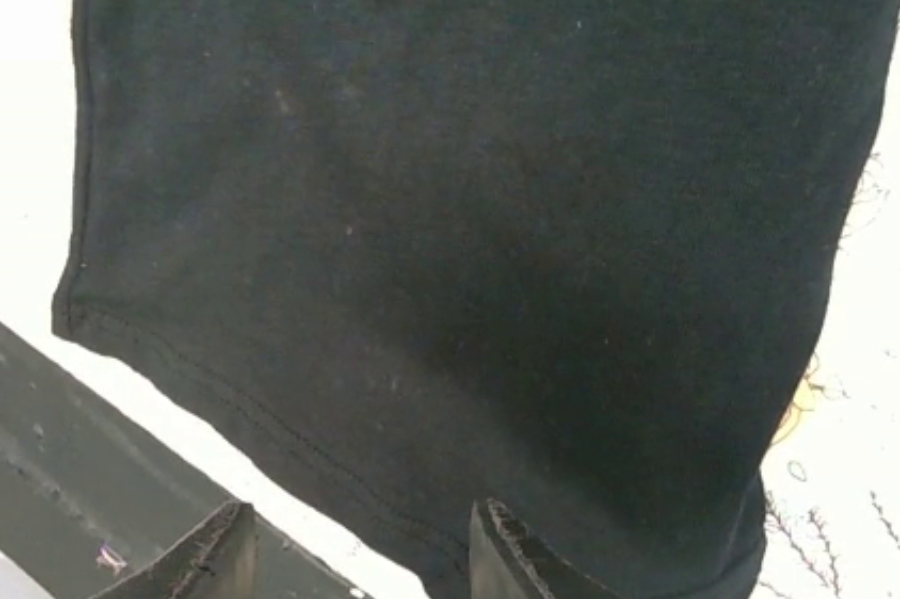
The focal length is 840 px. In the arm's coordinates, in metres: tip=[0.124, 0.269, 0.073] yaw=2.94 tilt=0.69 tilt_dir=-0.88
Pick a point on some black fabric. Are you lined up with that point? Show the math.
Black fabric: pixel (465, 186)
Spot straight below the gripper: (502, 403)
Offset right in the picture ≈ -0.011 m
Offset up in the picture ≈ 0.049 m
Picture right, in the arm's axes = (cos(yaw), sin(yaw)) = (cos(2.94), sin(2.94)) = (-0.980, 0.200)
Picture up, in the arm's axes = (-sin(yaw), cos(yaw)) = (-0.200, -0.980)
Move = offset right × picture right + offset up × picture up = -0.011 × (-0.980, 0.200) + 0.049 × (-0.200, -0.980) = (0.001, -0.050) m
New position = tip + move = (0.124, 0.269) + (0.001, -0.050) = (0.125, 0.219) m
Distance to move = √(0.001² + (-0.050)²) = 0.050 m
Lined up (within 0.02 m)? 0.050 ≥ 0.02, so no
